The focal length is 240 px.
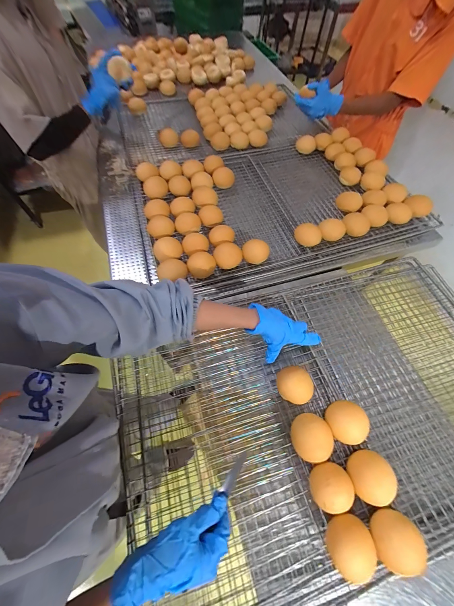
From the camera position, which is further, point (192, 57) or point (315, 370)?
point (192, 57)

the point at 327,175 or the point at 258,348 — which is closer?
the point at 258,348

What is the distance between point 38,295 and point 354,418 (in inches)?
21.35

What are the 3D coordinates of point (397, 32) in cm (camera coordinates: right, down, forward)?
(56.7, -90.3, 79.0)

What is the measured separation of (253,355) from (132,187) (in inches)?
29.97

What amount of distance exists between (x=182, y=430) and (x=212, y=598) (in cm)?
23.6

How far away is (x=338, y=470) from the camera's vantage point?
416 millimetres

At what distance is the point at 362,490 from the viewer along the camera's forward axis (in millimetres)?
417

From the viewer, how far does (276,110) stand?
1.081 metres

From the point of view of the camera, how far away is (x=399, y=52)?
81.3 cm

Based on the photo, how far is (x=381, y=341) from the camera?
1.993 ft

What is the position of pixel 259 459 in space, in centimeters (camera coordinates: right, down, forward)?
(6.5, 30.9, 46.7)

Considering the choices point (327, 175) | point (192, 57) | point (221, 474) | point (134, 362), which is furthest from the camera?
point (192, 57)

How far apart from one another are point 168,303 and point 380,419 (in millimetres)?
520

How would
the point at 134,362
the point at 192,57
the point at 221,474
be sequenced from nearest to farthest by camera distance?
the point at 221,474 → the point at 134,362 → the point at 192,57

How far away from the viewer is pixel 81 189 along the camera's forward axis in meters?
0.949

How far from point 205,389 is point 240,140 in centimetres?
97.7

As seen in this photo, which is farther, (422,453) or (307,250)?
(307,250)

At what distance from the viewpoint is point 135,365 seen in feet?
1.705

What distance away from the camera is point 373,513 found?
1.326ft

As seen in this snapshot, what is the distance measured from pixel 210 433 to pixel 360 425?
0.294m

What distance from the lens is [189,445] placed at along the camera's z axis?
1.537 ft

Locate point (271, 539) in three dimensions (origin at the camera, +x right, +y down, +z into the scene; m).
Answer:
(0.076, 0.402, 0.402)
